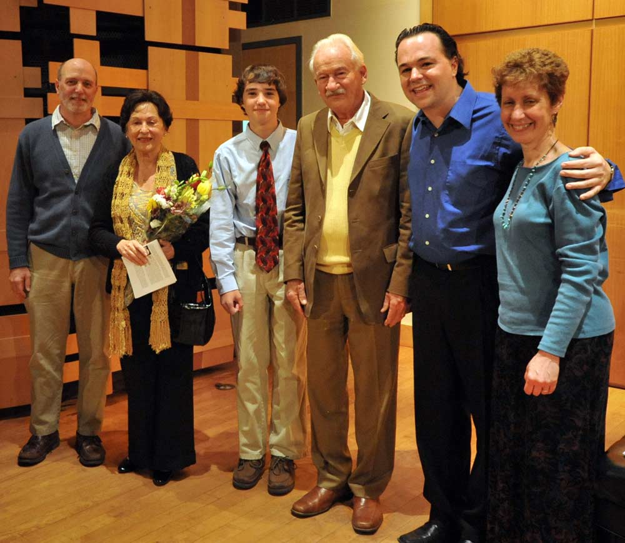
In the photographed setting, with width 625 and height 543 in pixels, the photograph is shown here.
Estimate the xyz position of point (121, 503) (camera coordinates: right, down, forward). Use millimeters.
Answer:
(-825, 1001, 3189)

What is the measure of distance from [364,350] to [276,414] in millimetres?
642

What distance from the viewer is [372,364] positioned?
2.92 metres

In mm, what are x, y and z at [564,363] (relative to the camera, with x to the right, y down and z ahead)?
(734, 270, 2156)

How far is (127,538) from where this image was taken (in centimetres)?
290

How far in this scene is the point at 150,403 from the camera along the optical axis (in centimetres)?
337

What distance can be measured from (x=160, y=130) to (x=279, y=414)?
1.38m

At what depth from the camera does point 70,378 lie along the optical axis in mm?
4465

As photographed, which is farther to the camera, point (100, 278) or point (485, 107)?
point (100, 278)

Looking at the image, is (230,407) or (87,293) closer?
(87,293)

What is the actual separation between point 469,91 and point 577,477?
1302mm

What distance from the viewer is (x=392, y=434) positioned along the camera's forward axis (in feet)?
9.71

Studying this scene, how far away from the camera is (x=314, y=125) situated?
2959mm

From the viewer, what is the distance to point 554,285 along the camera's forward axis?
7.21 feet

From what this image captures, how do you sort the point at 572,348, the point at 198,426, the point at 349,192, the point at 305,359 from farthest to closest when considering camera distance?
1. the point at 198,426
2. the point at 305,359
3. the point at 349,192
4. the point at 572,348

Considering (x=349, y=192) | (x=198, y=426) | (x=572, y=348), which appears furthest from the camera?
(x=198, y=426)

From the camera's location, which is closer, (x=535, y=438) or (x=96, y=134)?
(x=535, y=438)

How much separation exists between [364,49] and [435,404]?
3.94 m

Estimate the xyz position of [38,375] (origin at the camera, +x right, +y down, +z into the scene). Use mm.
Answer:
(-1377, 521, 3711)

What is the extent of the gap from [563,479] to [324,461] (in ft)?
3.81

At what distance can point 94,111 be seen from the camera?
3.67 meters

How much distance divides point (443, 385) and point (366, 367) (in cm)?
40

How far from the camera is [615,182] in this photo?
218 cm
